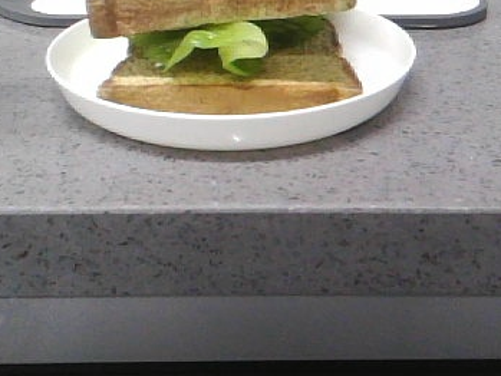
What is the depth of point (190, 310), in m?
0.30
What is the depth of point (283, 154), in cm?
29.4
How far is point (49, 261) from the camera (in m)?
0.27
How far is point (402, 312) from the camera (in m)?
0.30
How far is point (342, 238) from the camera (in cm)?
26.3
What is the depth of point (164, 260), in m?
0.27
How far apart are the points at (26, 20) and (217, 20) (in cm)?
20.8
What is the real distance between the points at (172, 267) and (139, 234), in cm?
1.9
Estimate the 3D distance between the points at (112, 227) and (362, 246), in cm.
9.3
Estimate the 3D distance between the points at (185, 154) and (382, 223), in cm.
8.5
